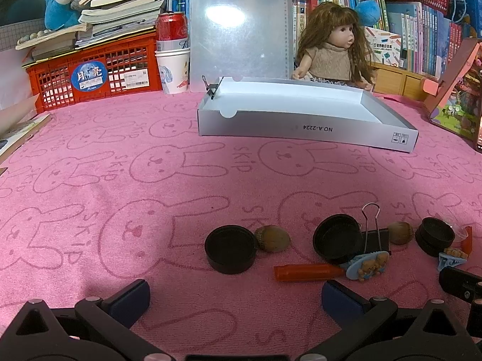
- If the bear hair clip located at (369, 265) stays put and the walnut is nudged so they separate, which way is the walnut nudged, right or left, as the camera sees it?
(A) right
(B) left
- B
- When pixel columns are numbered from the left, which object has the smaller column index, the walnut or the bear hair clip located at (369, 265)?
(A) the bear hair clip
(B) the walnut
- B
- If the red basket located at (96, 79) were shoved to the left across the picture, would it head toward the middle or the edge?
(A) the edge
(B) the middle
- A
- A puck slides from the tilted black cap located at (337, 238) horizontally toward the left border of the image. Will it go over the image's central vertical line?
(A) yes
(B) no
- A
